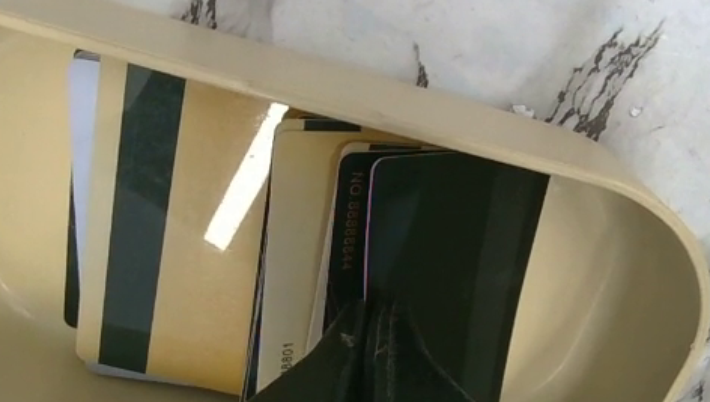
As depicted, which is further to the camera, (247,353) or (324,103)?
(247,353)

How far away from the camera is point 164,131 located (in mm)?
159

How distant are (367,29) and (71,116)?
0.073 metres

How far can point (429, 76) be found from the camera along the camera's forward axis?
0.162 meters

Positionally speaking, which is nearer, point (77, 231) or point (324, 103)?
point (324, 103)

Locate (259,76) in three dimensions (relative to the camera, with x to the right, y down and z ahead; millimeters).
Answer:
(-18, -23, 126)

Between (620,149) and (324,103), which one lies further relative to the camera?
(620,149)

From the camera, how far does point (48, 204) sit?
0.582 ft

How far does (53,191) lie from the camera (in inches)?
6.94

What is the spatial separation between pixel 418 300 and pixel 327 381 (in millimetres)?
68

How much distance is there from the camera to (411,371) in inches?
3.84

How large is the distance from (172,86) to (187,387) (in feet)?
0.282

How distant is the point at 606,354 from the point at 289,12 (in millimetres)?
122

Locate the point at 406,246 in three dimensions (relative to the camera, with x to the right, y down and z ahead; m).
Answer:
(0.012, 0.011, 0.154)

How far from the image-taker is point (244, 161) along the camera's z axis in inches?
6.31

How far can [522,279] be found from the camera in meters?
0.162

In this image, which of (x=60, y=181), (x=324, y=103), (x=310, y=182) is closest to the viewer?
(x=324, y=103)

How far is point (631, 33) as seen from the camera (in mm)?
154

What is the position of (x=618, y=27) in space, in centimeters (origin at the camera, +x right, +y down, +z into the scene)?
(6.4, -4.2, 15.4)

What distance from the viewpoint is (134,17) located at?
0.480 feet

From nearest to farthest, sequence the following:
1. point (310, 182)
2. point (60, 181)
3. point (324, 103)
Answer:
point (324, 103) < point (310, 182) < point (60, 181)

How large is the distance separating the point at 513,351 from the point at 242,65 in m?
0.113

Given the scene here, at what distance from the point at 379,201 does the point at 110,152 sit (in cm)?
6.7
